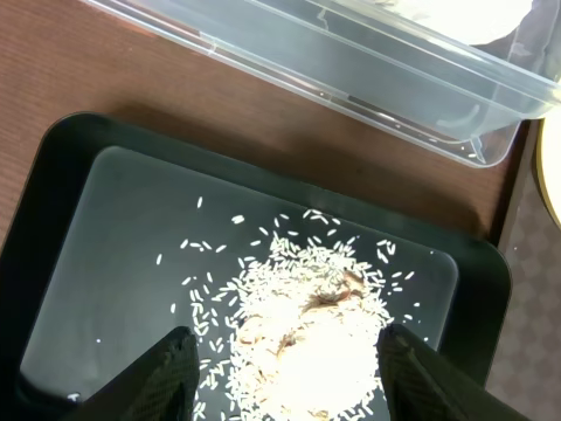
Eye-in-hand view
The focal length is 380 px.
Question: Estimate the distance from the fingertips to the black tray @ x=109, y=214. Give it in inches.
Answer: 7.2 in.

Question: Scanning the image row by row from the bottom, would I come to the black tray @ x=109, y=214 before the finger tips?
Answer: No.

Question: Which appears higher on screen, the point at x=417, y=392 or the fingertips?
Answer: The fingertips.

